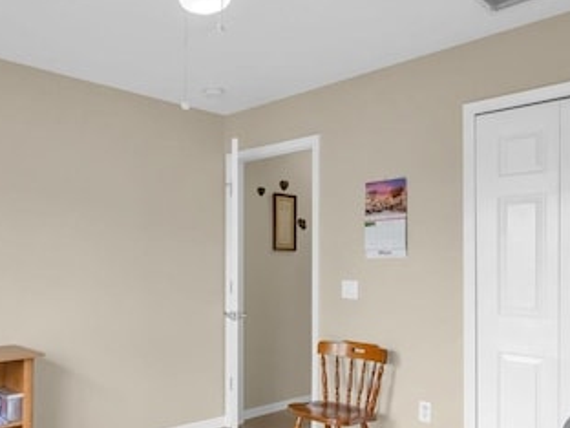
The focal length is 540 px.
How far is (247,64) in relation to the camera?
11.5 feet

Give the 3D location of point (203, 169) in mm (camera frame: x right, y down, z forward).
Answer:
(-674, -354, 4403)

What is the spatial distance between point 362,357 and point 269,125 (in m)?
1.88

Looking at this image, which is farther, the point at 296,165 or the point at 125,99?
the point at 296,165

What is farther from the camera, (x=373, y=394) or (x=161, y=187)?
(x=161, y=187)

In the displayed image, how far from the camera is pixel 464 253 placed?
10.4 ft

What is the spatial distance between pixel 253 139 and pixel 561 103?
6.99ft

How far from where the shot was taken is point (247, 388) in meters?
4.66

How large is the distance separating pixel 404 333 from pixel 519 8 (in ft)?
5.95

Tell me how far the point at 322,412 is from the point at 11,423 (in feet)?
5.87

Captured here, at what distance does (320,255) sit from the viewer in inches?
151

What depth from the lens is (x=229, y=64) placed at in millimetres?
3486

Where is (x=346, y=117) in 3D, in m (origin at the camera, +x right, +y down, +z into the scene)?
(0.38, -0.62, 3.80)

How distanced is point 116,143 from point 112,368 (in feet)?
5.23

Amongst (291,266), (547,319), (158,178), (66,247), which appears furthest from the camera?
(291,266)

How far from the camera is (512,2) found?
9.41 feet

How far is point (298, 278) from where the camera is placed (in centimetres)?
520

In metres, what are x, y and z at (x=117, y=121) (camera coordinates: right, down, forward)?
(-1.20, -0.65, 3.82)

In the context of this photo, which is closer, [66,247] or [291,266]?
[66,247]

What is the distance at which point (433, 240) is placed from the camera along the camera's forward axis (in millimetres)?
3328

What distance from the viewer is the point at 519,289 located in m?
3.01

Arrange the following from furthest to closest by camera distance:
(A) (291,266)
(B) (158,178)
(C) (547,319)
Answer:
(A) (291,266), (B) (158,178), (C) (547,319)

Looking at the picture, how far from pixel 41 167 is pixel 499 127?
106 inches
